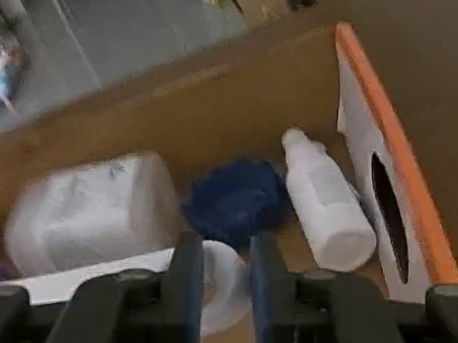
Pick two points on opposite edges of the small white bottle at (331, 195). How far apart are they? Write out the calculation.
Physical span ≈ 2.9 cm
Opposite edges: (295, 211), (352, 186)
Apparent span = √((352 − 295)² + (211 − 186)²) = 62 px
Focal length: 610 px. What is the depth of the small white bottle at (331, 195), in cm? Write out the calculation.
Distance from the camera = focal length × physical span / apparent span = 610 × 2.9 / 62 = 28.5 cm
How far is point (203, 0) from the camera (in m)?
2.94
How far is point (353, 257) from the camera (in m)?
0.26
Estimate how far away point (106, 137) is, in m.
0.34
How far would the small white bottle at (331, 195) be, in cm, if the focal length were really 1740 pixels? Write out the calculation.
Distance from the camera = focal length × physical span / apparent span = 1740 × 2.9 / 62 = 81.4 cm
